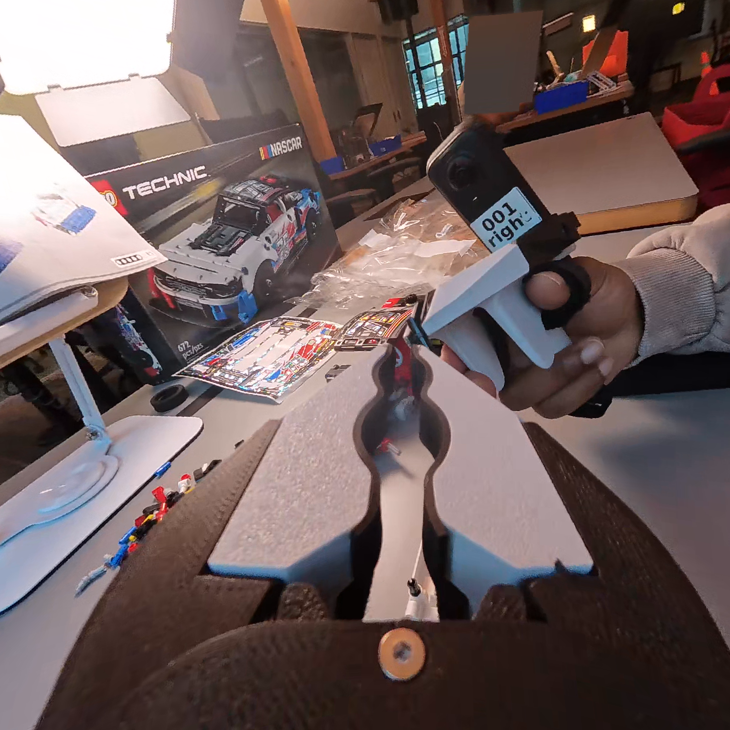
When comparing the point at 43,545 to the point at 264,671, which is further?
the point at 43,545

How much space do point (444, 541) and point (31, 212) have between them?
0.50 metres

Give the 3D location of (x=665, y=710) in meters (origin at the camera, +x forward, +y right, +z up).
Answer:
(0.040, 0.035, -0.040)

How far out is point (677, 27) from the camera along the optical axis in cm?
434.9

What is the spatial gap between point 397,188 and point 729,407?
3.92 m

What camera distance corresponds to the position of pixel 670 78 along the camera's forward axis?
13.714ft

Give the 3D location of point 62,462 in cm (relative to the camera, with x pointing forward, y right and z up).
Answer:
(48.0, -33.7, -11.3)

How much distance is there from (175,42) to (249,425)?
55.2 centimetres

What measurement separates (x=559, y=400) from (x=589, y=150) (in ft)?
3.60

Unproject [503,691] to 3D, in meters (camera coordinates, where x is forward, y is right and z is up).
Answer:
(0.043, 0.017, -0.039)

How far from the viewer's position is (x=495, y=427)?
9.1 centimetres

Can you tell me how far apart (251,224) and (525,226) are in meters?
0.50

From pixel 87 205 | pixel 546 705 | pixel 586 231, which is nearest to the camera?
pixel 546 705

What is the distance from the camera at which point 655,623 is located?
0.05 meters

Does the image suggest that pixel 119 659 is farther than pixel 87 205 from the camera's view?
No

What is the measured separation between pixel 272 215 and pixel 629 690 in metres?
0.72

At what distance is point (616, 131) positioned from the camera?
3.707 ft

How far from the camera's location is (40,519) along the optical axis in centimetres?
38.8

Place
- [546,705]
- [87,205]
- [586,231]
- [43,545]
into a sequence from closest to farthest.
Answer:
[546,705]
[43,545]
[87,205]
[586,231]

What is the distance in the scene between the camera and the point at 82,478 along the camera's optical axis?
42.1 centimetres

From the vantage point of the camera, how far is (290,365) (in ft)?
1.66

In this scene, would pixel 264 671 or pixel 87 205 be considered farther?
pixel 87 205

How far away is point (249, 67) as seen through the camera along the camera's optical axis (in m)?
4.80
